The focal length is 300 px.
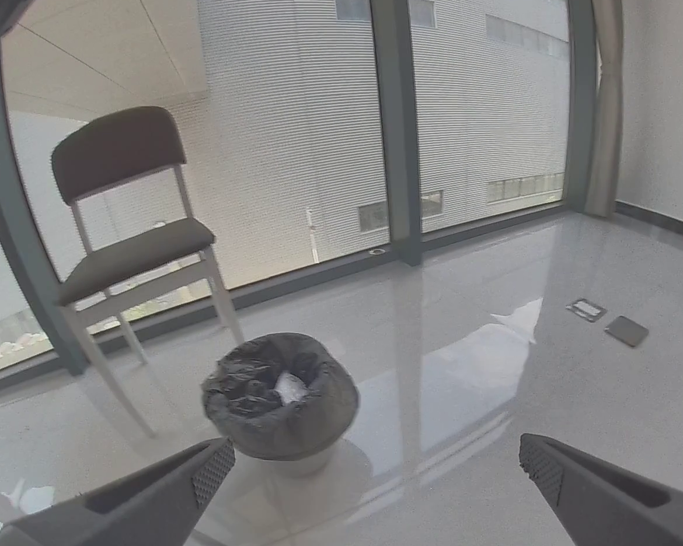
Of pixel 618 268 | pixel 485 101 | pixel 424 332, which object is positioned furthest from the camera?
pixel 485 101

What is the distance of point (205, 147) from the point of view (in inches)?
40.70

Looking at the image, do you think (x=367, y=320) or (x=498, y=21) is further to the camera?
(x=498, y=21)

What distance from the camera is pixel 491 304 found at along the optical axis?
3.292 ft

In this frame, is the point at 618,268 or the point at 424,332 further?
the point at 618,268

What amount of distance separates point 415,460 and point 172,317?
40.27 inches

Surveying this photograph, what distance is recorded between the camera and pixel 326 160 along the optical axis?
121.2cm

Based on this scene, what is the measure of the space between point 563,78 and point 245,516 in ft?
8.568

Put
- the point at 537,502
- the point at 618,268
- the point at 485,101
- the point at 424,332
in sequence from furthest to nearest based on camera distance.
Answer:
the point at 485,101, the point at 618,268, the point at 424,332, the point at 537,502

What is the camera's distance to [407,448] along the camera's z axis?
58.3 centimetres

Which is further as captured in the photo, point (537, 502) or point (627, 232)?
point (627, 232)

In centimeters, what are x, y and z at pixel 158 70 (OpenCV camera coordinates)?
(-64.7, -70.1, 86.6)

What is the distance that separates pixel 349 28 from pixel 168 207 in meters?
0.982

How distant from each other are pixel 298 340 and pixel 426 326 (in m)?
0.507

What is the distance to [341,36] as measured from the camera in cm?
103.8

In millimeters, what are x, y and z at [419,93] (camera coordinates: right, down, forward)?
(331, -808, 1216)

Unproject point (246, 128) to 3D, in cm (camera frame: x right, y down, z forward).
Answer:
(-36.1, -53.6, 106.0)

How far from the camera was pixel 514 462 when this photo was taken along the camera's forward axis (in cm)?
49.6

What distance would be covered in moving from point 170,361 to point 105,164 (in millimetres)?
667

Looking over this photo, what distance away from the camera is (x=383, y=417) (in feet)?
2.204

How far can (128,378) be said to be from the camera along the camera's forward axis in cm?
91.1

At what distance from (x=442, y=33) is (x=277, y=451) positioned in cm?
165.5

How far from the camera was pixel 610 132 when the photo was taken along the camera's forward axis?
138.1cm
